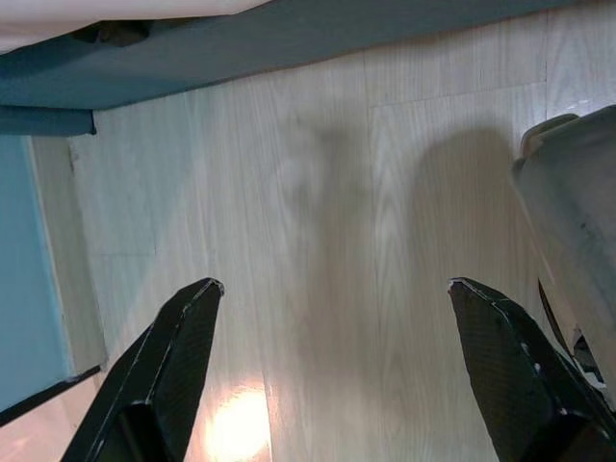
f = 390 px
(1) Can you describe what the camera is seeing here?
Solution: The camera looks down at a pale, wood-look floor with soft shadows and a bright reflection of light near the bottom. Two black gripper fingers reach in from the lower corners. Blue-grey fabric runs along the top, a light blue surface is on the left, and a smooth grey object sits at the right edge.
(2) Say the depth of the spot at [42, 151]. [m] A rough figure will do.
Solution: 0.62m.
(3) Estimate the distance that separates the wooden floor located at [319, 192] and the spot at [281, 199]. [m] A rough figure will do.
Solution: 0.06m.
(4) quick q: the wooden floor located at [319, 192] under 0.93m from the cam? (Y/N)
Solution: Y.
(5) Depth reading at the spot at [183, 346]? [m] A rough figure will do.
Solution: 0.08m.
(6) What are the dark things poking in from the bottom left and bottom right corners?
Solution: Black gripper fingers
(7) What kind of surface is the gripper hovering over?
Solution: It is over a pale floor with a wood-grain look.
